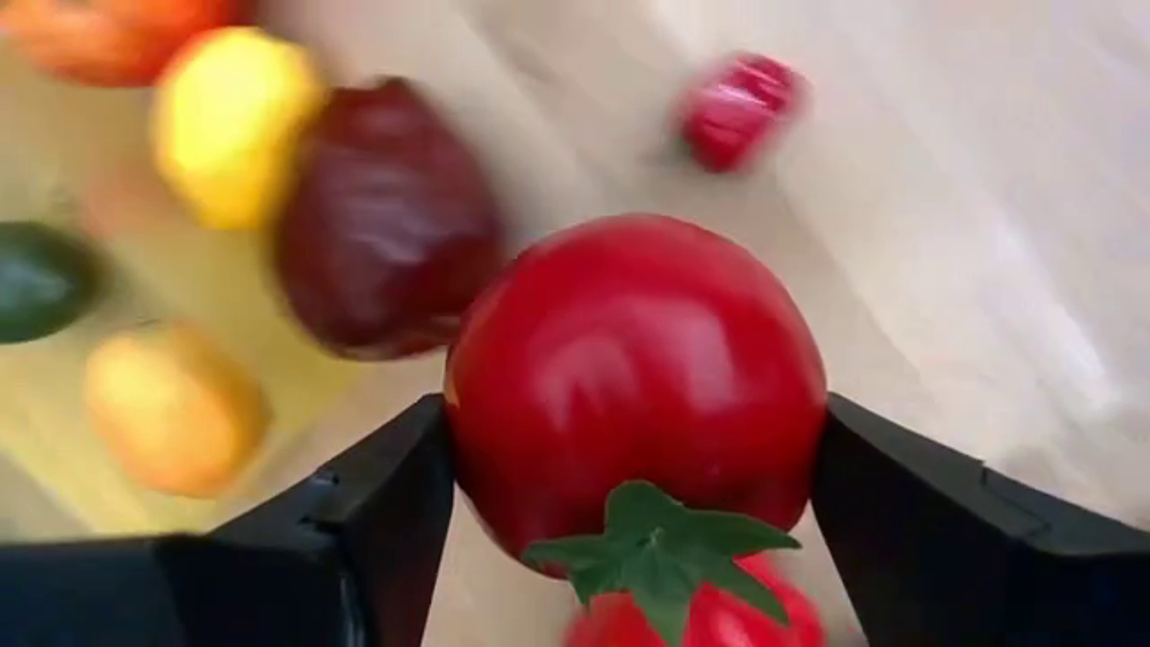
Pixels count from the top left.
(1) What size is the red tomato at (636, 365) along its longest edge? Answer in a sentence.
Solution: The length of the red tomato at (636, 365) is about 6.1 cm.
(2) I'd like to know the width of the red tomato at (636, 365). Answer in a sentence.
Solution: Measured across, the red tomato at (636, 365) comes to 4.3 cm.
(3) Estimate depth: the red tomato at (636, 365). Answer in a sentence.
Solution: The depth of the red tomato at (636, 365) is 8.4 cm.
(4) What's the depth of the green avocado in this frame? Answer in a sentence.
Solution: The distance between the lens and the green avocado is 24.3 cm.
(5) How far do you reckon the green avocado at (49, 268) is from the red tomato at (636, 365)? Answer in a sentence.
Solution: The segment joining the green avocado at (49, 268) and the red tomato at (636, 365) has a length of 28.1 cm.
